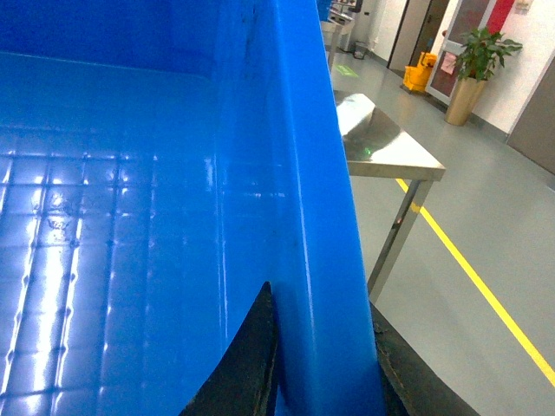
In terms of distance to the camera, which is greater: the spot at pixel (168, 354) or the spot at pixel (316, 243)? Return JSON. -> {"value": "spot at pixel (168, 354)"}
In terms of distance to the camera, which is greater: the spot at pixel (205, 129) or the spot at pixel (280, 314)? Return JSON. -> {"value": "spot at pixel (205, 129)"}
In terms of distance to the camera, which is greater: the spot at pixel (186, 368) or the spot at pixel (72, 167)? Return JSON. -> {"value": "spot at pixel (72, 167)"}
The spot at pixel (205, 129) is how far from the spot at pixel (168, 354) in centimetres? Return JSON. -> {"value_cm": 16.2}
What depth does the camera see the spot at pixel (134, 333) at in centimetres? Return JSON. -> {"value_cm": 20.4}
What is the true 3D distance from the spot at pixel (186, 368) to the spot at pixel (280, 314) in centimetres? Return JSON. -> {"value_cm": 14.4}
